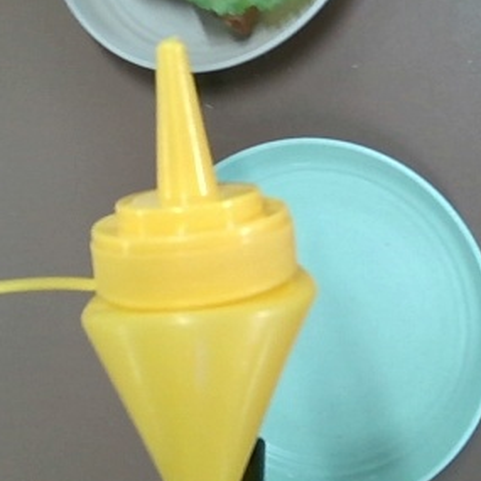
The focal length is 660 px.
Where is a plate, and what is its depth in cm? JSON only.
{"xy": [389, 378], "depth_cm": 34.9}
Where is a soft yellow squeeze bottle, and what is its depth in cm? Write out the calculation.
Position in the image: (193, 319)
Edges: (85, 313), (282, 366)
Apparent span = √((282 − 85)² + (366 − 313)²) = 204 px
Physical span ≈ 3.7 cm
Depth = focal length × physical span ÷ apparent span = 660 × 3.7 ÷ 204 = 12.0 cm
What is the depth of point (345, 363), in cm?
35.6
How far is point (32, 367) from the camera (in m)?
0.430
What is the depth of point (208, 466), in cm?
11.8
